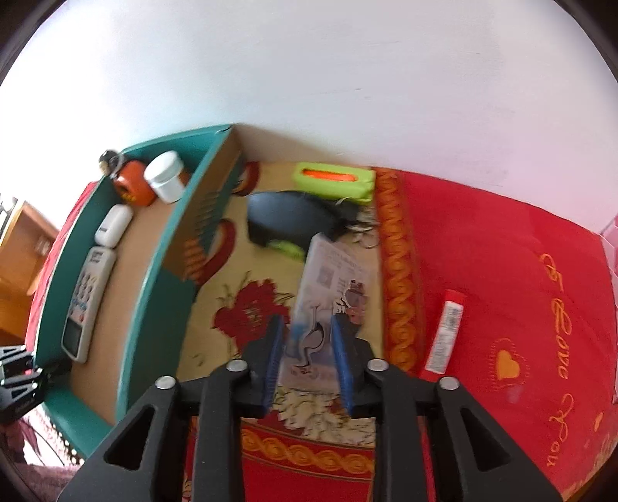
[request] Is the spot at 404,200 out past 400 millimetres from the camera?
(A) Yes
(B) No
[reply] B
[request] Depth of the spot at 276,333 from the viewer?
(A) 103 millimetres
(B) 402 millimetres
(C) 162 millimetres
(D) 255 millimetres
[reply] A
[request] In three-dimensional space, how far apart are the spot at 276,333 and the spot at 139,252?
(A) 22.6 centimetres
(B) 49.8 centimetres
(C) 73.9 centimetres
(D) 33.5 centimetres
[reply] A
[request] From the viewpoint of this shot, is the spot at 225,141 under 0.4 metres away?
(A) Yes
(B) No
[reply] A
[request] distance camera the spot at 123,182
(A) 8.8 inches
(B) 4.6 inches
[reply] A
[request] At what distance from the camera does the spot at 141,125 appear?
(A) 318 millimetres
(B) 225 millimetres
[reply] B
